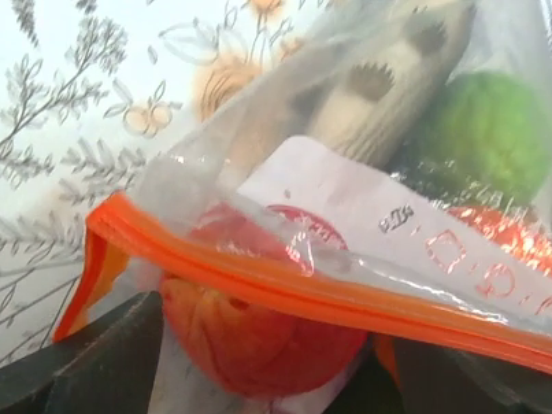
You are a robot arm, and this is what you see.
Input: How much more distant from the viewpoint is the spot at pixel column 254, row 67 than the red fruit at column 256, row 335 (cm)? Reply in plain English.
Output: By about 9.0cm.
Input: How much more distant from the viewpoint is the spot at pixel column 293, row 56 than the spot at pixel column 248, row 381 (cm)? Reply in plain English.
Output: By about 9.3cm.
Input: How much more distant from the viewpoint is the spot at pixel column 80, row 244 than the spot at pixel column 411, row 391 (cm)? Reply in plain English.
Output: By about 5.3cm.
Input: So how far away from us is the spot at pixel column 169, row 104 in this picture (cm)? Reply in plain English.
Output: 20.3cm or so.
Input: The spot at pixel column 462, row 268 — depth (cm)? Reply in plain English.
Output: It's about 14.5cm away.
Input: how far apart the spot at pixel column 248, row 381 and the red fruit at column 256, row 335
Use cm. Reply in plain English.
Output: Roughly 1.7cm.
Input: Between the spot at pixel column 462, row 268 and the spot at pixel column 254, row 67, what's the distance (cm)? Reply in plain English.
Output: Approximately 12.8cm.
